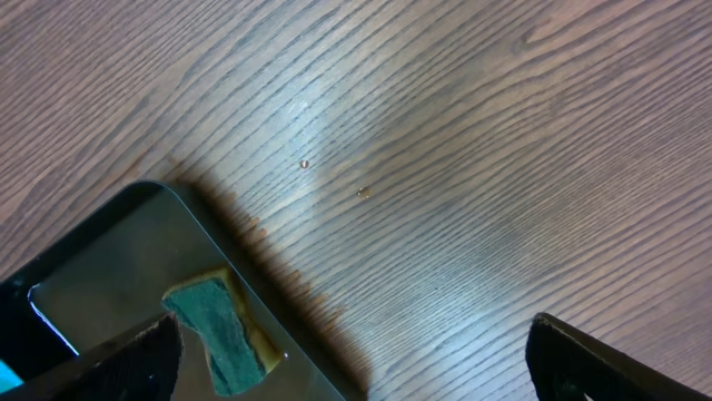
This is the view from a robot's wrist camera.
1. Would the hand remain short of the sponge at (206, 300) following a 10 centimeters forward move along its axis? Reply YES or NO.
YES.
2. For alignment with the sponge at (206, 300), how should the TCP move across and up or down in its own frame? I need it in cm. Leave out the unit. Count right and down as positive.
(-10.6, 10.2)
